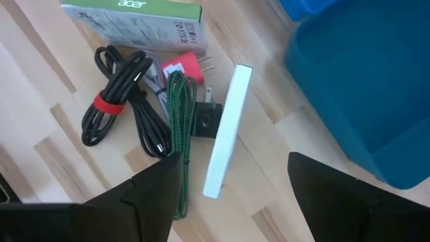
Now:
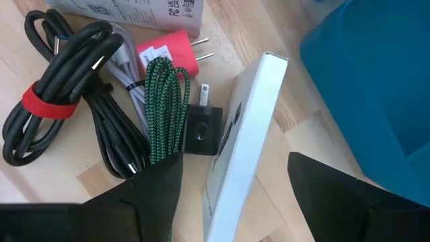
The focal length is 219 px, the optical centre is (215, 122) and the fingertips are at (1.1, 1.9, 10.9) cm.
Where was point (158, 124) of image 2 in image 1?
[175, 116]
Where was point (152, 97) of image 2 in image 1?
[171, 98]
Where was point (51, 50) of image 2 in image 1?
[109, 71]
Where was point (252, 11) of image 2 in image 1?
[245, 33]
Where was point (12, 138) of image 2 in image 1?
[87, 128]
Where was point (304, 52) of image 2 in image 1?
[286, 61]
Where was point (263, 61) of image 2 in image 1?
[236, 70]
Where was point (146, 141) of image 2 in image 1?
[168, 128]
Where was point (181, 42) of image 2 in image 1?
[190, 60]
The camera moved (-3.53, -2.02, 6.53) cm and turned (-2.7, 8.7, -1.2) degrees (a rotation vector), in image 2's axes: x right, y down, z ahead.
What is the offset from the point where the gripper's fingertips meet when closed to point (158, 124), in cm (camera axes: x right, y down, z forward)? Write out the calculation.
Same point in image 1: (175, 116)
Lens distortion: small
Without the rotation = (175, 116) rotated by (2.7, -8.7, 1.2) degrees = (139, 104)
Shift in y = 104 - 124 = -20 px
Pixels from centre = 104 - 122 = -18 px
Depth = (focal length · move down - pixels from centre · move ahead) / shift = (219 · (-2.02) - (-18) · 6.53) / (-20) = (-442.38 - (-117.54)) / (-20) = -324.84 / (-20) = 16.2 cm
Right of the camera = (x - centre x) · depth / focal length = (158 - 215) · 16.2 / 219 = -4.2 cm
Down from the camera = (y - centre y) · depth / focal length = (124 - 122) · 16.2 / 219 = 0.1 cm
From the fingertips = (right, down, depth) - fingertips = (-4.2, 0.1, 16.2) - (1.1, 1.9, 10.9) = (-5.3, -1.8, 5.3) cm
Would the fingertips close on that exact spot? no
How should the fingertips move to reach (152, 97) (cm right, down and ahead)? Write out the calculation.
Same point in image 1: (171, 98)
Lens distortion: small
Without the rotation = (171, 98) rotated by (2.7, -8.7, 1.2) degrees = (135, 85)
Shift in x = 135 - 152 = -17 px
Pixels from centre = 135 - 215 = -80 px
Depth = (focal length · move right - pixels from centre · move ahead) / shift = (219 · (-3.53) - (-80) · 6.53) / (-17) = (-773.07 - (-522.4)) / (-17) = -250.67 / (-17) = 14.7 cm
Right of the camera = (x - centre x) · depth / focal length = (152 - 215) · 14.7 / 219 = -4.2 cm
Down from the camera = (y - centre y) · depth / focal length = (97 - 122) · 14.7 / 219 = -1.7 cm
From the fingertips = (right, down, depth) - fingertips = (-4.2, -1.7, 14.7) - (1.1, 1.9, 10.9) = (-5.3, -3.6, 3.8) cm
Would the fingertips close on that exact spot? no
